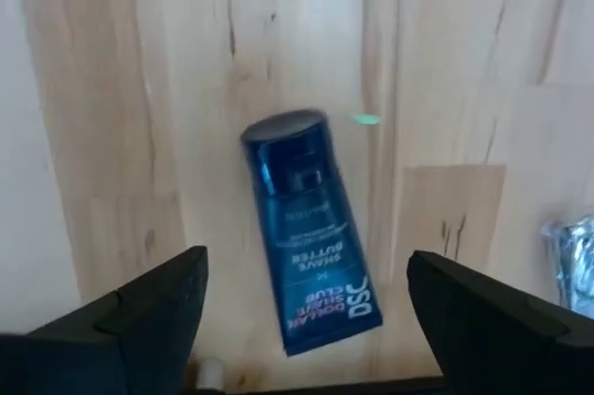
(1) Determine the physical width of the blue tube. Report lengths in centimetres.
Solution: 3.4
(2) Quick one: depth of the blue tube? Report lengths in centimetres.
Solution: 12.7
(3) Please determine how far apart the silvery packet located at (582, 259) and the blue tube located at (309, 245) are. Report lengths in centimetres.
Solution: 12.0
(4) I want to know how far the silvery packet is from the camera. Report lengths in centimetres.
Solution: 15.0
